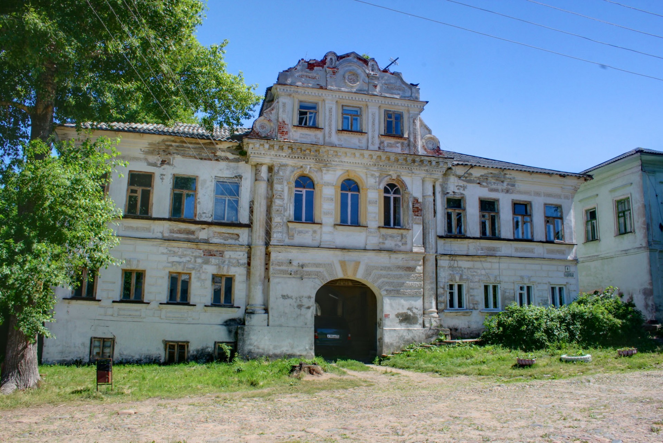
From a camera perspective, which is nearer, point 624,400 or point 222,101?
point 624,400

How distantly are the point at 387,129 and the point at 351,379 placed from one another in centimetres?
981

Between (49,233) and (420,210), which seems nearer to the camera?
(49,233)

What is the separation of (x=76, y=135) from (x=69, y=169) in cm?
659

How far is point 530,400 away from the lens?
10305mm

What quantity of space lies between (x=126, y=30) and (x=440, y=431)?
41.4ft

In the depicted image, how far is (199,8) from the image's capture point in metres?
16.1

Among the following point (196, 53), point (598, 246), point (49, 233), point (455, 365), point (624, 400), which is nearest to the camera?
point (624, 400)

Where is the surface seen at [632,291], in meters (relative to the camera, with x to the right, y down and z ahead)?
(13.16, 3.08, 22.67)

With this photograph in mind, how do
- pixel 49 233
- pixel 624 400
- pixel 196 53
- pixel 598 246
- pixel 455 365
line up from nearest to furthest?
1. pixel 624 400
2. pixel 49 233
3. pixel 455 365
4. pixel 196 53
5. pixel 598 246

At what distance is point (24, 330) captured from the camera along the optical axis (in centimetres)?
1123

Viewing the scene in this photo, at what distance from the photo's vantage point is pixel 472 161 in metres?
21.6

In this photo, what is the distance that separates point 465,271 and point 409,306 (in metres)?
3.03

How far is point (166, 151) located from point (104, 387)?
8757mm

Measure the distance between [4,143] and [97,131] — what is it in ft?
9.46

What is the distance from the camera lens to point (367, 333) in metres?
21.6

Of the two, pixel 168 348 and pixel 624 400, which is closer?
pixel 624 400

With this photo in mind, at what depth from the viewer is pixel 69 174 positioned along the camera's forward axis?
37.9 feet

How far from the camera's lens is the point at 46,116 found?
13242 mm

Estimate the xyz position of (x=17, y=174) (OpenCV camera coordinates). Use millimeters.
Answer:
(-7141, -1067, 11789)

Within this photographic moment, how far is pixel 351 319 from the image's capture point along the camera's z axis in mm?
24094

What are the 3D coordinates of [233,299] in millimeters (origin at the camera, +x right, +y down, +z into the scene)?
(-3295, 2636, 17531)

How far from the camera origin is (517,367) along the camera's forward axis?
14.2 meters
